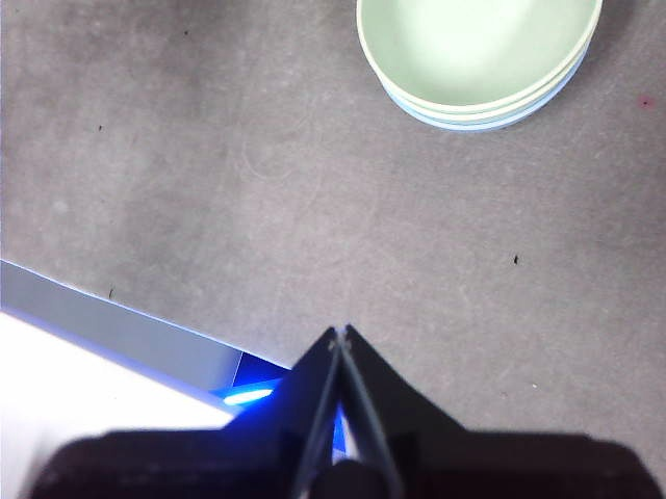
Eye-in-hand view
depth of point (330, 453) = 10.9 cm.
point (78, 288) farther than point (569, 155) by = 11.7 cm.
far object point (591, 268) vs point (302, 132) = Point (302, 132).
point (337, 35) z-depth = 38.5 cm.
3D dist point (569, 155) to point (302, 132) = 20.2 cm.
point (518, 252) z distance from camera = 33.3 cm.
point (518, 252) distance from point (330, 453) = 26.2 cm.
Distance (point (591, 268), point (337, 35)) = 26.3 cm.
